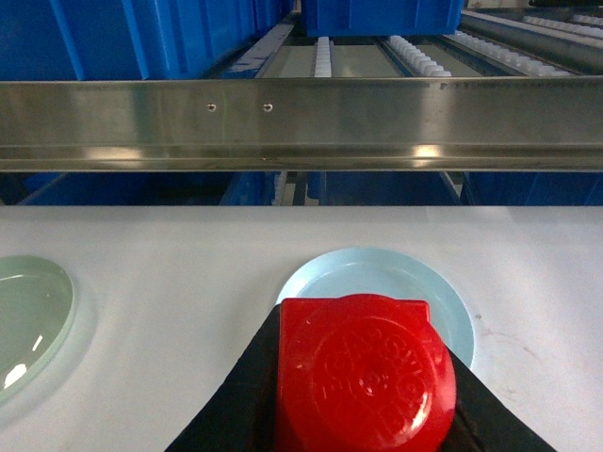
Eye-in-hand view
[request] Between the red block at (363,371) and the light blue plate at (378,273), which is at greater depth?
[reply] the light blue plate
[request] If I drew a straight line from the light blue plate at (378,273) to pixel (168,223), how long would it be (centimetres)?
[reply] 27.4 cm
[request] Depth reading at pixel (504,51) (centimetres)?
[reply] 64.0 cm
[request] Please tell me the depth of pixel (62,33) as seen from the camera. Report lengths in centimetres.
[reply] 34.2 cm
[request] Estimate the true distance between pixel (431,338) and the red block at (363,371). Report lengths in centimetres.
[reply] 1.4 cm
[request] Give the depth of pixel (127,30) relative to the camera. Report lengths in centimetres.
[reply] 33.8 cm
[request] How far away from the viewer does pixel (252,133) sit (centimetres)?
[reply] 39.8 cm
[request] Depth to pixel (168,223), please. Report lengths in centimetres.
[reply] 48.9 cm
